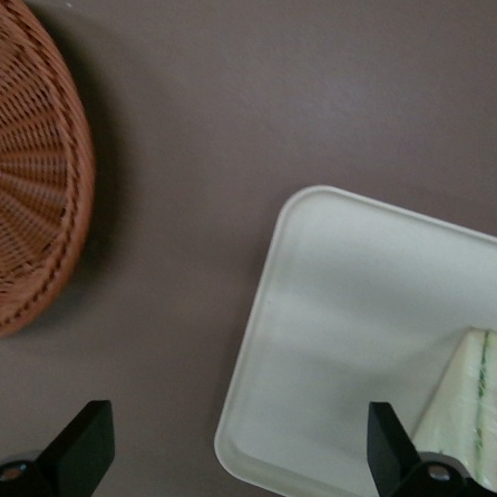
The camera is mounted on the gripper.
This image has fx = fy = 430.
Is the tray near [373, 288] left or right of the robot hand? Right.
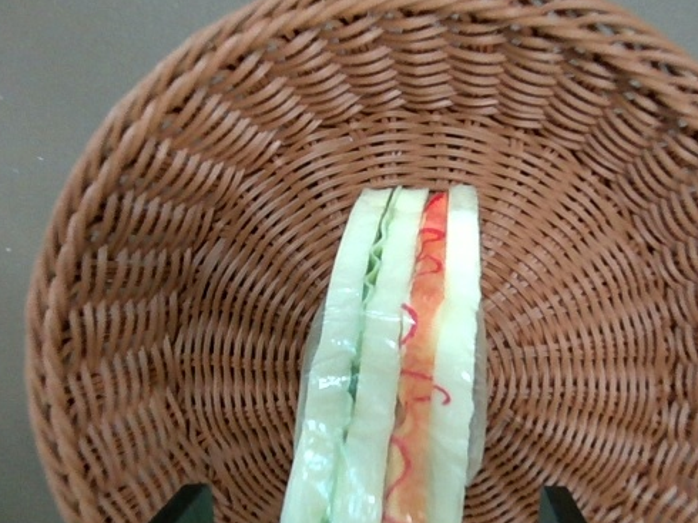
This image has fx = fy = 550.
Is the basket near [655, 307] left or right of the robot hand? Right.
